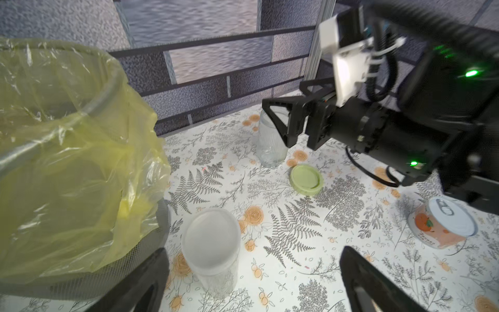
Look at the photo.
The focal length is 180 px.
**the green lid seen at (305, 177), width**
Approx. 3.1 inches.

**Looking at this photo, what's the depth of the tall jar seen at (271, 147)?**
Approx. 15.7 inches.

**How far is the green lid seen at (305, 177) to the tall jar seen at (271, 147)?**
Approx. 4.7 inches.

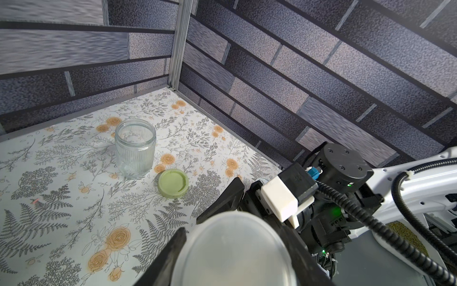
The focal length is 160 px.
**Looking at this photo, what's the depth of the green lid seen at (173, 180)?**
Approx. 17.5 inches.

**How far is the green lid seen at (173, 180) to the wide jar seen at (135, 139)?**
Approx. 5.9 inches.

